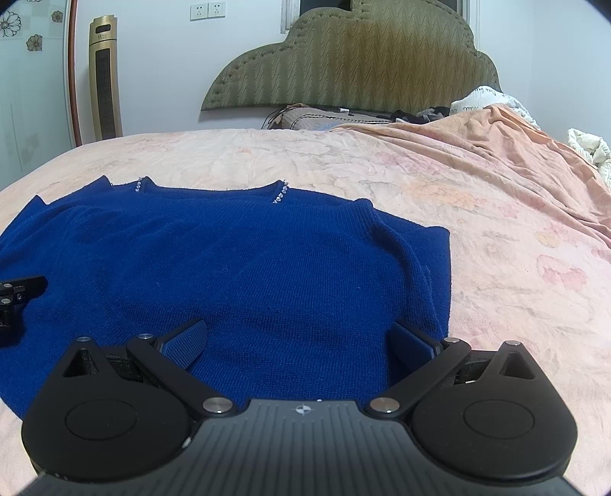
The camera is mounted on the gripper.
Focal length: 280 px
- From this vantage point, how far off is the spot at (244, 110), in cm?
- ~123.9cm
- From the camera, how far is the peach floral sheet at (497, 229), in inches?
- ~10.2in
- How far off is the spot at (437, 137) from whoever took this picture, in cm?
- ~52.9cm
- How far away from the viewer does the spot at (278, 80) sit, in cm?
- ~116.0cm
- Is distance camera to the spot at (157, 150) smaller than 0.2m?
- Nope
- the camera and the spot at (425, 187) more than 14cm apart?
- Yep
